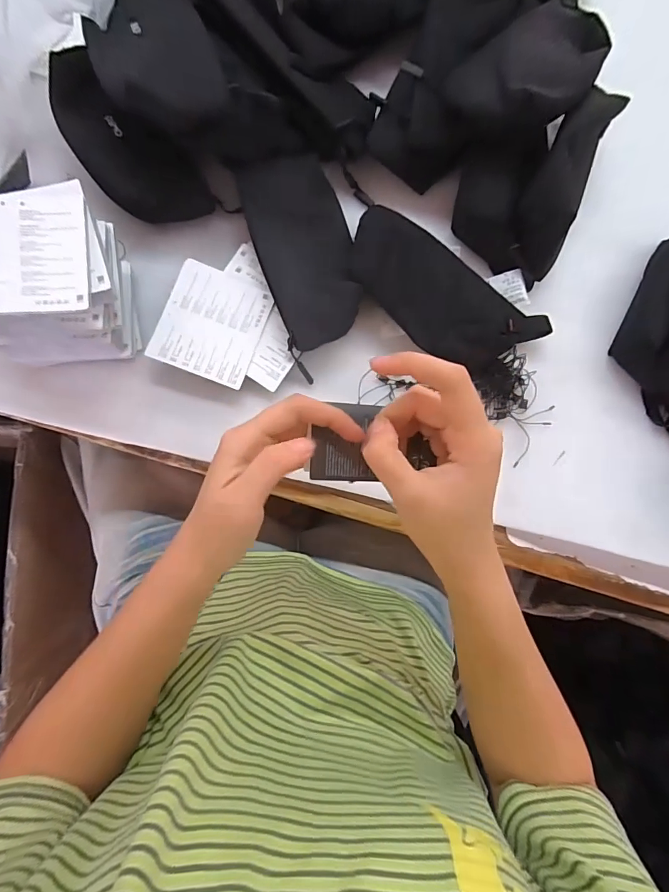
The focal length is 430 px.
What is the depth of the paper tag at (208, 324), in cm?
39.9
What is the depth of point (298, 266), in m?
0.397
